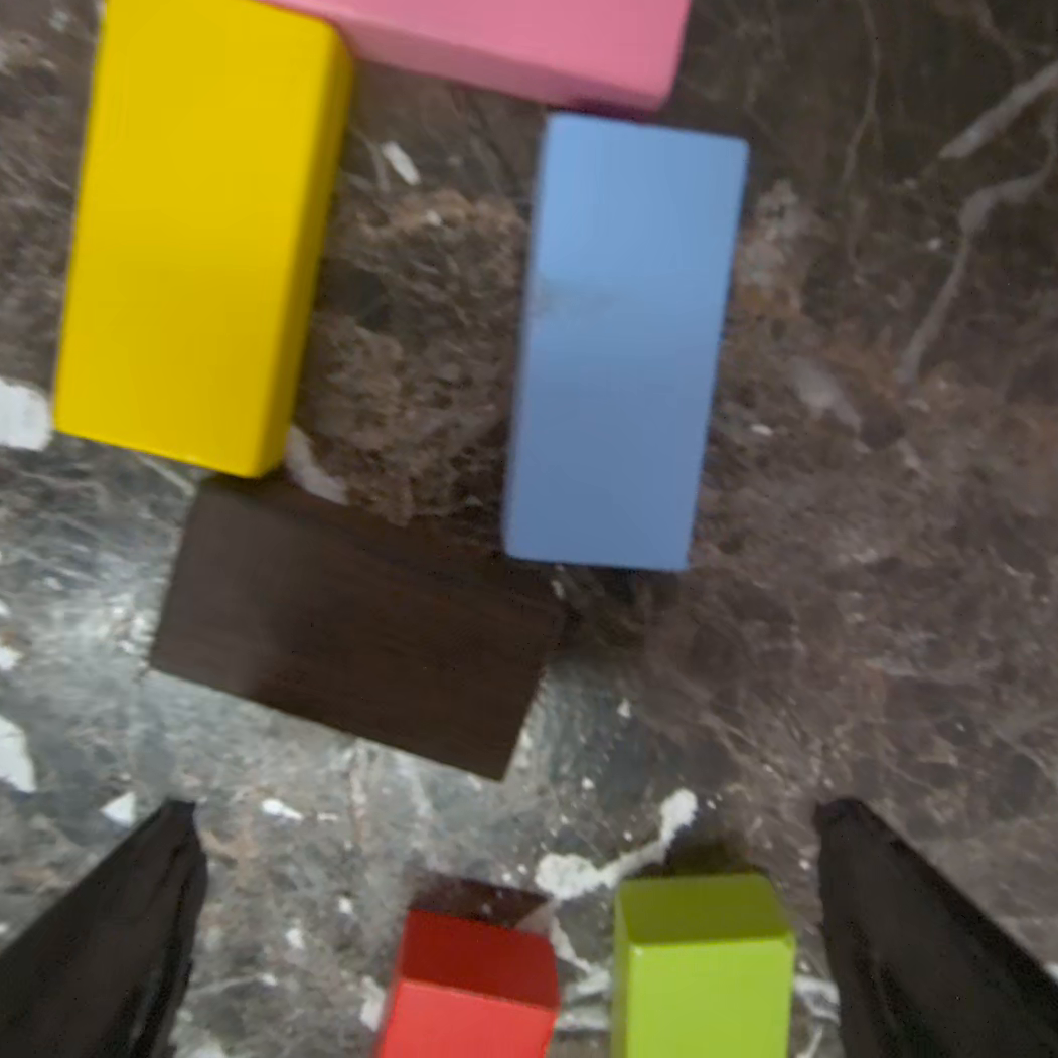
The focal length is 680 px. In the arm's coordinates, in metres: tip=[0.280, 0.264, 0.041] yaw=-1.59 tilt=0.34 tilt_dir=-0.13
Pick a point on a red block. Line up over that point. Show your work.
Red block: pixel (471, 1001)
Where the gripper would land: (508, 775)
Gap right in the picture ≈ -0.006 m
Gap up in the picture ≈ -0.040 m
Picture right, in the arm's axes = (cos(yaw), sin(yaw)) = (cos(-1.59), sin(-1.59)) = (-0.019, -1.000)
Picture up, in the arm's axes = (-sin(yaw), cos(yaw)) = (1.000, -0.019)
Move = gap right * picture right + gap up * picture up = -0.006 * (-0.019, -1.000) + (-0.040) * (1.000, -0.019) = (-0.040, 0.007) m
Goal = tip + move = (0.280, 0.264) + (-0.040, 0.007) = (0.240, 0.271) m
Distance to move = sqrt((-0.040)^2 + 0.007^2) = 0.041 m
Already lined up (within 0.02 m)? 0.041 >= 0.02, so no
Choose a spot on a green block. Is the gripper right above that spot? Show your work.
Green block: pixel (707, 942)
Where the gripper would land: (508, 775)
Gap right in the picture ≈ 0.035 m
Gap up in the picture ≈ -0.031 m
Picture right, in the arm's axes = (cos(yaw), sin(yaw)) = (cos(-1.59), sin(-1.59)) = (-0.019, -1.000)
Picture up, in the arm's axes = (-sin(yaw), cos(yaw)) = (1.000, -0.019)
Move = gap right * picture right + gap up * picture up = 0.035 * (-0.019, -1.000) + (-0.031) * (1.000, -0.019) = (-0.032, -0.034) m
Goal = tip + move = (0.280, 0.264) + (-0.032, -0.034) = (0.248, 0.230) m
Distance to move = sqrt((-0.032)^2 + (-0.034)^2) = 0.047 m
Lined up (within 0.02 m)? 0.047 >= 0.02, so no
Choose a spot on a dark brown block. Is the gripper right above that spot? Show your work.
Dark brown block: pixel (330, 615)
Where the gripper would land: (508, 775)
Gap right in the picture ≈ -0.029 m
Gap up in the picture ≈ 0.026 m
Picture right, in the arm's axes = (cos(yaw), sin(yaw)) = (cos(-1.59), sin(-1.59)) = (-0.019, -1.000)
Picture up, in the arm's axes = (-sin(yaw), cos(yaw)) = (1.000, -0.019)
Move = gap right * picture right + gap up * picture up = -0.029 * (-0.019, -1.000) + 0.026 * (1.000, -0.019) = (0.027, 0.029) m
Goal = tip + move = (0.280, 0.264) + (0.027, 0.029) = (0.307, 0.293) m
Distance to move = sqrt(0.027^2 + 0.029^2) = 0.040 m
Lined up (within 0.02 m)? 0.040 >= 0.02, so no
